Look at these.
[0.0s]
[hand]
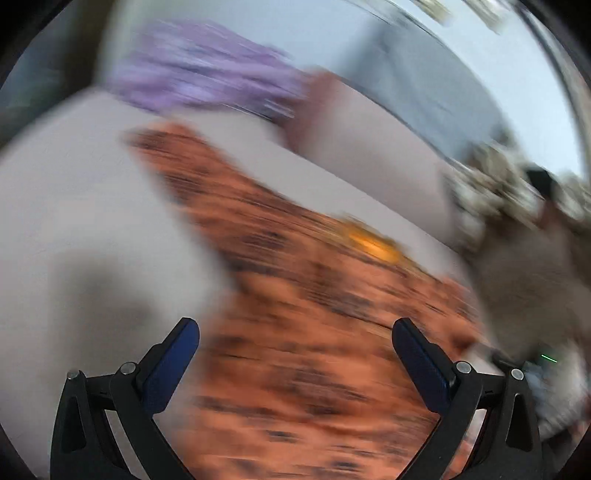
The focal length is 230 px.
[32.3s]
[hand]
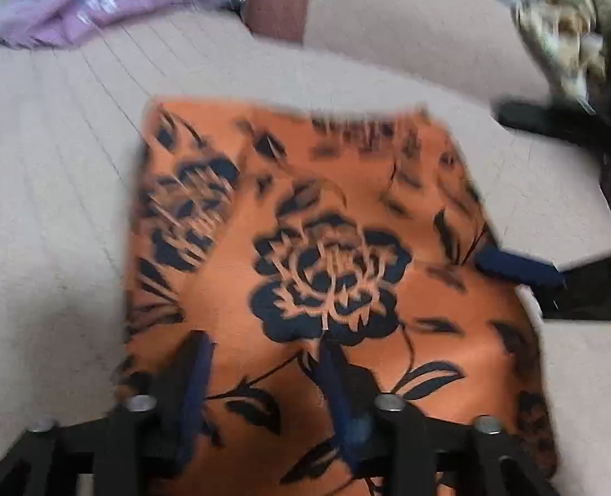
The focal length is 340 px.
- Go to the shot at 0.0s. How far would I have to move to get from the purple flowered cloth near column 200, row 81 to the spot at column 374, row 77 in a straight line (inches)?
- The direct distance between the purple flowered cloth near column 200, row 81 and the spot at column 374, row 77 works out to 18.5 inches.
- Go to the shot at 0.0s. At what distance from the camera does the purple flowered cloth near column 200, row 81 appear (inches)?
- The purple flowered cloth near column 200, row 81 lies at roughly 13.0 inches from the camera.
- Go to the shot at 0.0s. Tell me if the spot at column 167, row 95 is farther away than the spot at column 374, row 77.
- No.
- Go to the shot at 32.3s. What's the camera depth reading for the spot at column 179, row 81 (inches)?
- The spot at column 179, row 81 is at a depth of 12.0 inches.
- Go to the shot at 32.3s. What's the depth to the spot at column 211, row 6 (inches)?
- The depth of the spot at column 211, row 6 is 17.7 inches.
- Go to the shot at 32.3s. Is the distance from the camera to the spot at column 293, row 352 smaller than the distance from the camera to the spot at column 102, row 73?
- Yes.
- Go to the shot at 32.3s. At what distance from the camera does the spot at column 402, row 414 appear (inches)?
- The distance between the camera and the spot at column 402, row 414 comes out to 3.0 inches.
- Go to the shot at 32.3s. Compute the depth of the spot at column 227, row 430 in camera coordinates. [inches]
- The estimated depth of the spot at column 227, row 430 from the camera is 4.3 inches.
